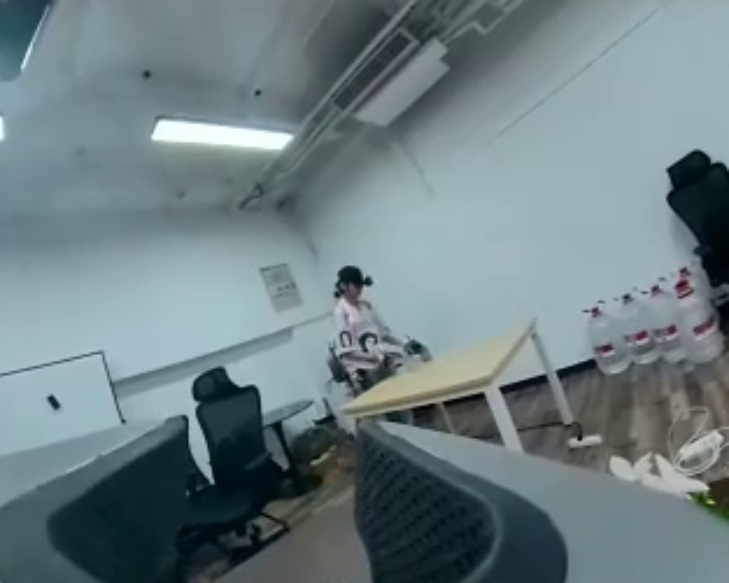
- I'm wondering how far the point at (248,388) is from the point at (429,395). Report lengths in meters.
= 1.14
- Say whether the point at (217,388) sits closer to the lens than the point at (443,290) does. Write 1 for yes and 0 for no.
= 1
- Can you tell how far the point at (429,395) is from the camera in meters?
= 1.77
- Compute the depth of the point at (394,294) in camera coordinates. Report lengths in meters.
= 4.08
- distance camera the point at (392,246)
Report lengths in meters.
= 3.97
